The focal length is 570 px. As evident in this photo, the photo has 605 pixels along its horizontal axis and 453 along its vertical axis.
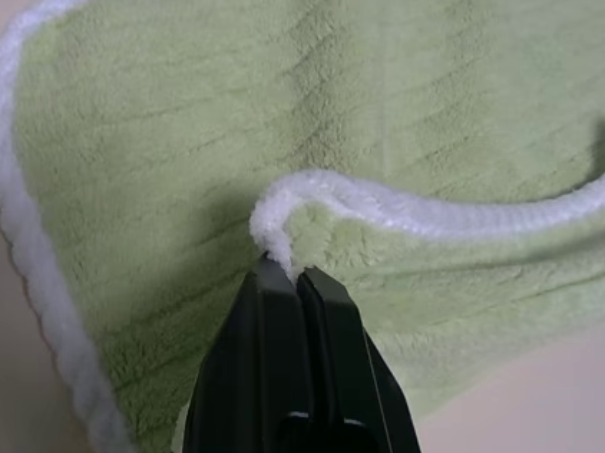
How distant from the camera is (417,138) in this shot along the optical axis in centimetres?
20.7

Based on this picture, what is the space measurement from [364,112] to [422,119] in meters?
0.025

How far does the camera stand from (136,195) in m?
0.157

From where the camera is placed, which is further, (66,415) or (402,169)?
(402,169)

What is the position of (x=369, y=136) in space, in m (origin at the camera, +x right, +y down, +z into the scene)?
(0.022, -0.030, 0.196)

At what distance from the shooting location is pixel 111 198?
0.154m

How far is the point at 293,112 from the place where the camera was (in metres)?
0.189

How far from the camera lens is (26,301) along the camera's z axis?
13.9cm

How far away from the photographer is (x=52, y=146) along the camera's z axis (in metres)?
0.153

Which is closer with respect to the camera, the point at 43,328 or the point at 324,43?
the point at 43,328

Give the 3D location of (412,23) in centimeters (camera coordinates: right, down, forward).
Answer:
(4.1, -7.7, 22.1)

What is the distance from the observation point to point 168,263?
14.9 centimetres

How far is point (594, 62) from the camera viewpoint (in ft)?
0.851

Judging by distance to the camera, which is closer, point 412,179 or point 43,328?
point 43,328

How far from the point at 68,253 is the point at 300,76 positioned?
97mm

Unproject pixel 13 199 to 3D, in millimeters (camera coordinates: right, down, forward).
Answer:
(-77, -7, 144)

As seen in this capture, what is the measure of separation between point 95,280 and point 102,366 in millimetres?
25

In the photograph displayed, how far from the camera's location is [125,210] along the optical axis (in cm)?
15.4

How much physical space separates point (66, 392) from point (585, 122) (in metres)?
0.221

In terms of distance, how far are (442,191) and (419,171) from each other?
0.035 ft

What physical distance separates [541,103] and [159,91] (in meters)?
0.153
